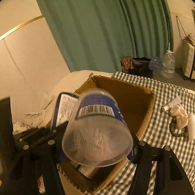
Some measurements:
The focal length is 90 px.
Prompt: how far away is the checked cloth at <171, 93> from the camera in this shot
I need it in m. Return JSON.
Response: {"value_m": 0.303}

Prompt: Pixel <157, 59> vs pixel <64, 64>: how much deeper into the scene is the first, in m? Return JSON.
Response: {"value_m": 0.589}

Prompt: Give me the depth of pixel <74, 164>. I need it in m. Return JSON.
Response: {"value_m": 0.187}

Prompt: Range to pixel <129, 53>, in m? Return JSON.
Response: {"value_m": 1.679}

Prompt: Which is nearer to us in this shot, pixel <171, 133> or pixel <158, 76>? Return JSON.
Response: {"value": "pixel <171, 133>"}

